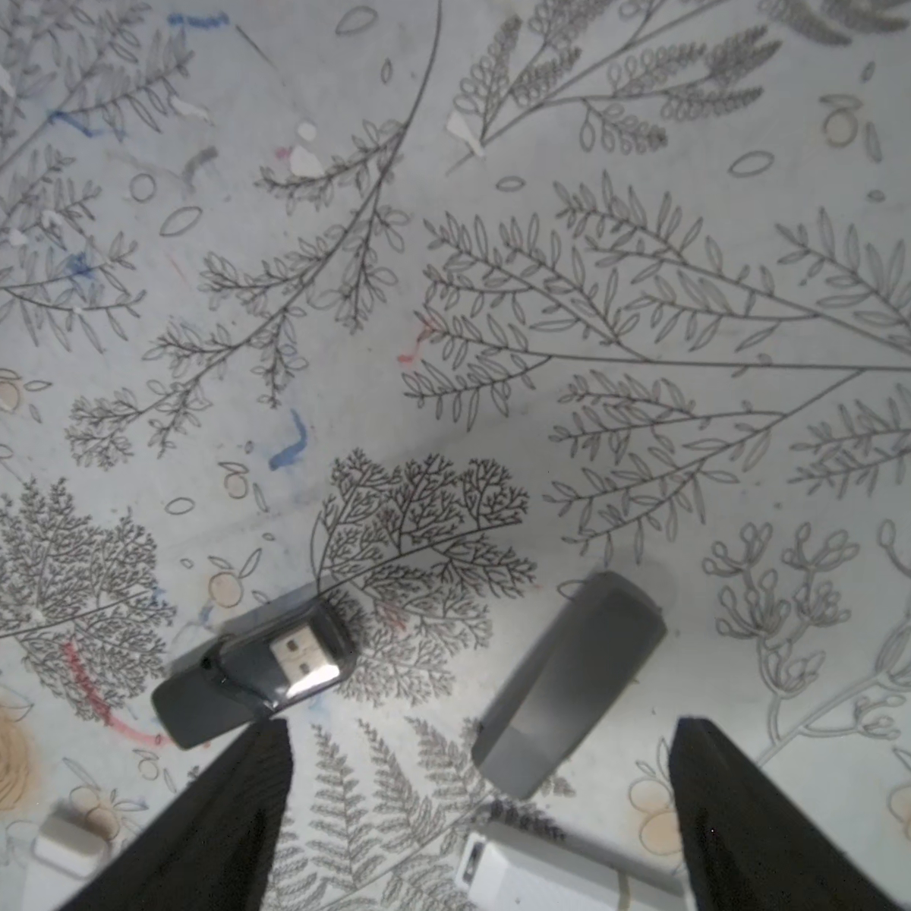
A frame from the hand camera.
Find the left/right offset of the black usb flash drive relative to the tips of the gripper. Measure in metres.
left 0.06
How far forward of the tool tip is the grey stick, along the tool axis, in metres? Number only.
0.02
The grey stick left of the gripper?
No
